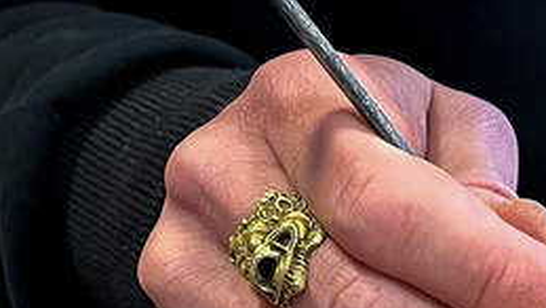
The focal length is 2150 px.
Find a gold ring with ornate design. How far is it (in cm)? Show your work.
Location: (277, 247)
Opposite edges: (273, 304), (283, 193)
Size in pixels = sqrt((283 - 273)^2 + (304 - 193)^2) = 111 px
True size ≈ 2.6 cm
Distance = focal length * true size / size in pixels = 2150 * 2.6 / 111 = 50.4 cm
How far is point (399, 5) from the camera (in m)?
0.674
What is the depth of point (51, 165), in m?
0.596
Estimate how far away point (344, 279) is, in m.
0.495
